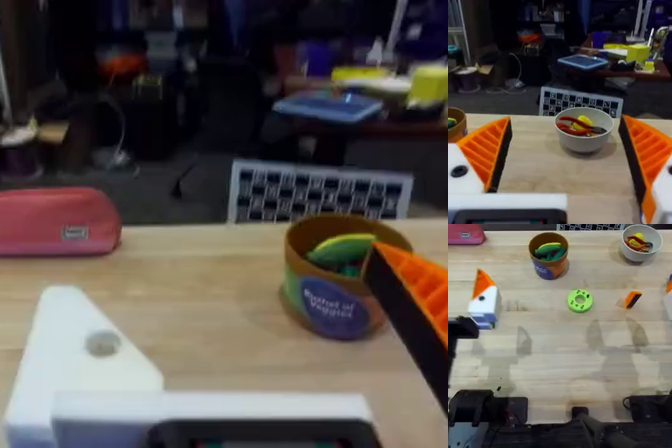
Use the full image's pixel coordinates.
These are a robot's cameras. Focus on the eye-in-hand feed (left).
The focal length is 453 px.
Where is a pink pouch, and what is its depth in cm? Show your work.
Pixel: (40, 221)
Endpoints: (40, 188), (41, 255)
Size in pixels = sqrt((41 - 40)^2 + (255 - 188)^2) = 67 px
True size: about 10.1 cm
Distance = focal length * true size / size in pixels = 453 * 10.1 / 67 = 68.3 cm
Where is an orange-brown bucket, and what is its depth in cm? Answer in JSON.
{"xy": [339, 289], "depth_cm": 47.4}
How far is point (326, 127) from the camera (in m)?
1.483
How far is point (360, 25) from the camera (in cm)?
329.6
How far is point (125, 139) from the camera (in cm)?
333.2
